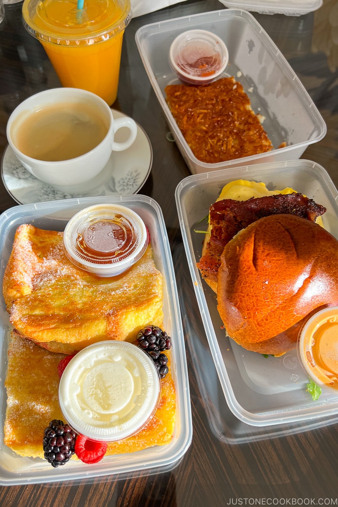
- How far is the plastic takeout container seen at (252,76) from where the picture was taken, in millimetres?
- 506 mm
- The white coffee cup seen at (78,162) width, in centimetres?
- 9.8 cm
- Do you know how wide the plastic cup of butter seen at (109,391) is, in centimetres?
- 6.8 cm
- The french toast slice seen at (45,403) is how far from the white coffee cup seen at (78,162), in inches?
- 6.8 in
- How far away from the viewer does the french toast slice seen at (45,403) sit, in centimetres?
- 33.1 cm
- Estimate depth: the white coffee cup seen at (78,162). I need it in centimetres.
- 36.0 cm
